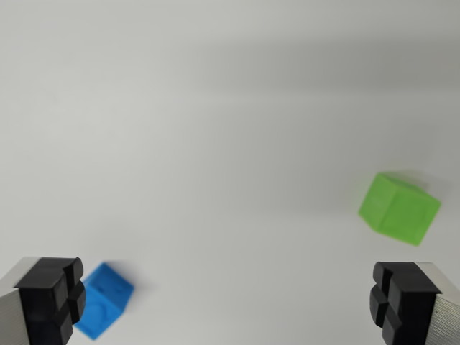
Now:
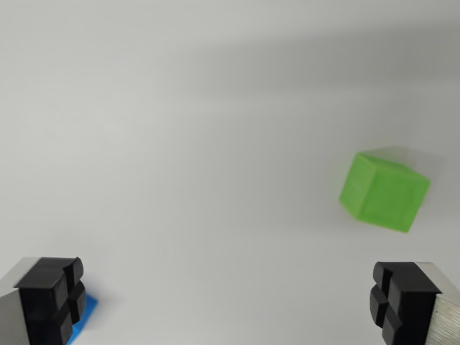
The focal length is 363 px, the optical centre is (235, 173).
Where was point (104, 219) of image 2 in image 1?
[149, 214]
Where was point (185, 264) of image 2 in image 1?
[216, 260]
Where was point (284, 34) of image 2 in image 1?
[324, 66]
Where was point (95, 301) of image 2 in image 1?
[132, 287]
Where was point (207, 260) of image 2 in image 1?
[236, 258]
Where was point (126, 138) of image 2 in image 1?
[177, 144]
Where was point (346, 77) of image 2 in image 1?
[374, 107]
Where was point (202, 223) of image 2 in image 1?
[235, 224]
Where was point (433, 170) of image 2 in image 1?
[442, 193]
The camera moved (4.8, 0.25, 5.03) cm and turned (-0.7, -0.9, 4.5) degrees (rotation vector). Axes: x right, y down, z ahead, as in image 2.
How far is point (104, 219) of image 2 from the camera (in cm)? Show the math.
Same point in image 1: (149, 214)
Lens distortion: small
Corrected for the turn = (149, 214) rotated by (0.7, 0.9, -4.5) degrees = (158, 216)
Shift in x = 158 - 104 = 54 px
Pixels from centre = 158 - 235 = -77 px
Depth = (focal length * move right - pixels from centre * move ahead) / shift = (363 * 4.8 - (-77) * 5.03) / 54 = (1742.4 - (-387.31)) / 54 = 2129.71 / 54 = 39.4 cm
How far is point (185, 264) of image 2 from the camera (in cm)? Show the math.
Same point in image 1: (216, 260)
Lens distortion: small
Corrected for the turn = (216, 260) rotated by (0.7, 0.9, -4.5) degrees = (228, 256)
Shift in x = 228 - 185 = 43 px
Pixels from centre = 228 - 235 = -7 px
Depth = (focal length * move right - pixels from centre * move ahead) / shift = (363 * 4.8 - (-7) * 5.03) / 43 = (1742.4 - (-35.21)) / 43 = 1777.61 / 43 = 41.3 cm
